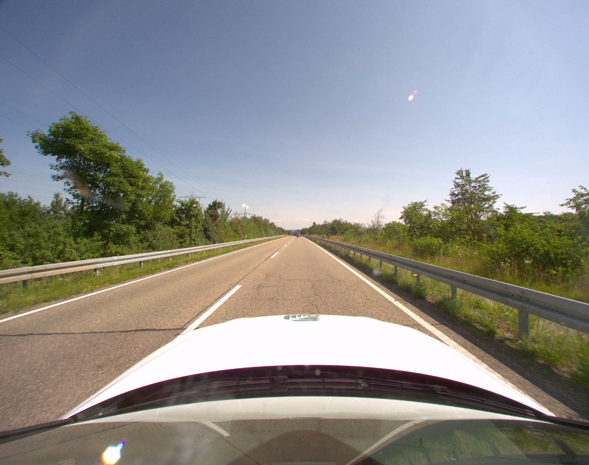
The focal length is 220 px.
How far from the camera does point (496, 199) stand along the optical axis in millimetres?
16716

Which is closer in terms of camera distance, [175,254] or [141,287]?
[141,287]

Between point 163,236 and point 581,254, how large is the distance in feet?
68.1

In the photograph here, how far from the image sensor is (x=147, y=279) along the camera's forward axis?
305 inches

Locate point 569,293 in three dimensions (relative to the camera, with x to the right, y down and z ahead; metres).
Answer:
(6.49, 1.48, 5.28)

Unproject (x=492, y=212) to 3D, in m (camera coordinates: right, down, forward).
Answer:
(14.03, -1.33, 15.95)

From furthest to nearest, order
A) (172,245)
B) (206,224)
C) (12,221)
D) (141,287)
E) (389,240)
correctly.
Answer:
(206,224)
(389,240)
(172,245)
(12,221)
(141,287)

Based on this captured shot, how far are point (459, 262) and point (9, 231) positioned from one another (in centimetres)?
2067

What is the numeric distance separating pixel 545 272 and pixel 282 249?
16007 millimetres

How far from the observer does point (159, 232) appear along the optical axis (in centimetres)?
1601

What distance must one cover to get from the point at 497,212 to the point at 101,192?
2686 centimetres

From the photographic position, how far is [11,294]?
545cm

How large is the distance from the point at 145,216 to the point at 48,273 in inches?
382

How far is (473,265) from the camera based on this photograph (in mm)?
8443

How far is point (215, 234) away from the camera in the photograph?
24385mm

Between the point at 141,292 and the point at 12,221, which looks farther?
the point at 12,221

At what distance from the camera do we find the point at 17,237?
901 centimetres

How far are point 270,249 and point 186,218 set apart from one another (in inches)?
356

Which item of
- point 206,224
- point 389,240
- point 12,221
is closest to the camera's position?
point 12,221

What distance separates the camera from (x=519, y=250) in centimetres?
745

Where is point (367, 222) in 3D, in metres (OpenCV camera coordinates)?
(11.64, -1.43, 37.16)

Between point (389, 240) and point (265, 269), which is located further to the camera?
point (389, 240)

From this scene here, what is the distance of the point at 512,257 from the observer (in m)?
7.70
